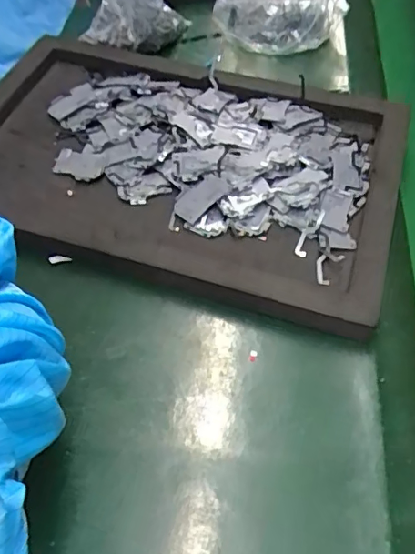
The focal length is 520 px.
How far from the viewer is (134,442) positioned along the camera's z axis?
0.356 metres

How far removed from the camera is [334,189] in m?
0.469

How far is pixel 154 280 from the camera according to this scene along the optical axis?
1.371 ft

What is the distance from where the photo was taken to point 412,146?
1.616ft

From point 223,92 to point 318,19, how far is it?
0.145 metres

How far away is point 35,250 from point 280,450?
10.10 inches

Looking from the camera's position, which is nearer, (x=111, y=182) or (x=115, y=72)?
(x=111, y=182)

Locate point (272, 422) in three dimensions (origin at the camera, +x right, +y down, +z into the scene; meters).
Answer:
(0.045, 0.102, 0.363)

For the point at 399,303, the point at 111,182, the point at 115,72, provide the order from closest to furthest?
the point at 399,303 → the point at 111,182 → the point at 115,72

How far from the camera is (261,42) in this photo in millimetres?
610

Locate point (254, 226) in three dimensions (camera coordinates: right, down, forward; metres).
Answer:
(0.040, -0.044, 0.449)

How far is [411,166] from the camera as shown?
48.0 cm

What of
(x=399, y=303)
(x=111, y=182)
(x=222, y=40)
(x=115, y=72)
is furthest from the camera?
(x=222, y=40)

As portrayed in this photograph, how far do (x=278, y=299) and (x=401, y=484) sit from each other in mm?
150

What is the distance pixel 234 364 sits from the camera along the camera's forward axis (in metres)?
0.389

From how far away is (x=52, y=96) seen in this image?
1.801ft

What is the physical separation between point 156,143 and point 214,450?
0.293 meters

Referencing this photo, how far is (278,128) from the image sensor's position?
504 millimetres

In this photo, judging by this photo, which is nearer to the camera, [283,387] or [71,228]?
[283,387]

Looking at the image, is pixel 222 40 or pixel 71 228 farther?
pixel 222 40

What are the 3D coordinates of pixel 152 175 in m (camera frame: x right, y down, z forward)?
(-0.051, -0.093, 0.478)

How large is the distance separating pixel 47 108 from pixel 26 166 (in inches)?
3.13

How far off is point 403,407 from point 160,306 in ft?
0.644
